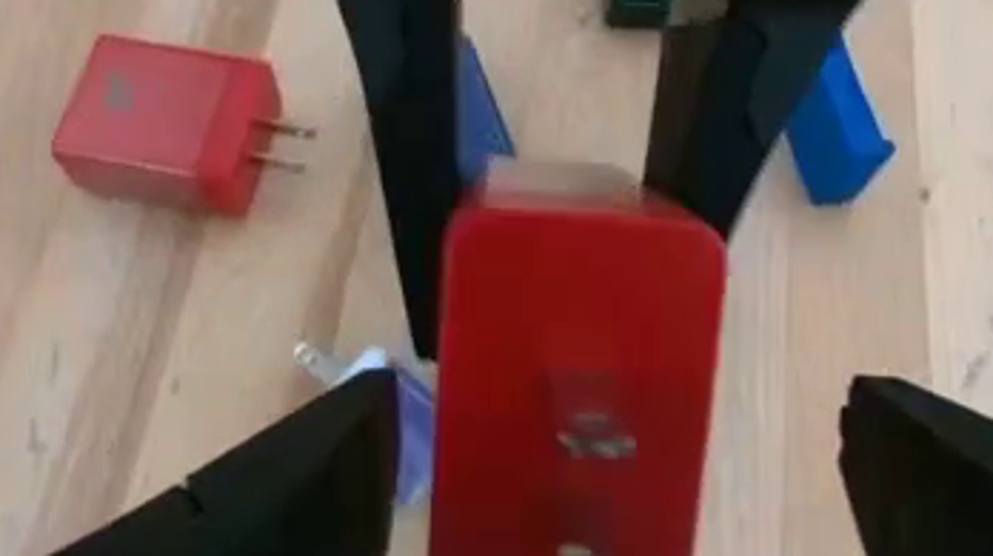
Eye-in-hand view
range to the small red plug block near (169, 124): 273 mm
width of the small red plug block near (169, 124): 59 mm
